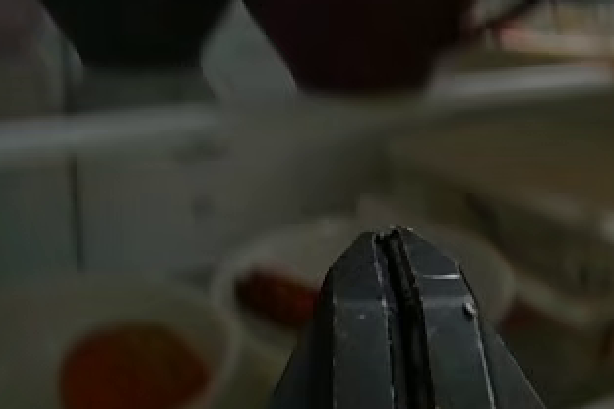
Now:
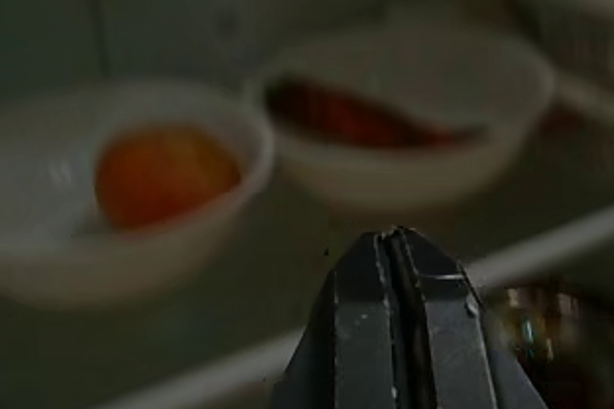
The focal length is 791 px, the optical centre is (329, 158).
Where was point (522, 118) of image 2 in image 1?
hidden
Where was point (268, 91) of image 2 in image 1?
[237, 286]
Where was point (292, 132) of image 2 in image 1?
[260, 330]
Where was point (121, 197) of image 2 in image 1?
[85, 400]
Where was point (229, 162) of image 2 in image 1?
[195, 363]
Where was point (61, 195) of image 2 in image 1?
[26, 393]
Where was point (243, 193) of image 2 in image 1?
[207, 399]
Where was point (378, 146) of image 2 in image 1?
hidden
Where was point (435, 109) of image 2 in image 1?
hidden
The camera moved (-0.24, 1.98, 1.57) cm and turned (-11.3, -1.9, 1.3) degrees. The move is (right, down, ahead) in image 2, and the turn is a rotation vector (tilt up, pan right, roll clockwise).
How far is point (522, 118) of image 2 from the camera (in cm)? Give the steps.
In image 1: hidden, so can't triangulate
Estimated depth ≈ 36.4 cm
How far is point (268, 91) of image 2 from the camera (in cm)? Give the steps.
In image 1: (237, 286)
Lens distortion: small
Without the rotation = (237, 286) rotated by (11.3, 1.9, -1.3) degrees = (266, 130)
Parallax in y = 130 − 91 = 39 px
Pixels from centre = 130 − 158 = -28 px
Depth = (focal length × move down − pixels from centre × move ahead) ÷ parallax = (791 × 1.98 − (-28) × 1.57) ÷ 39 = (1566.18 − (-43.96)) ÷ 39 = 1610.14 ÷ 39 = 41.3 cm
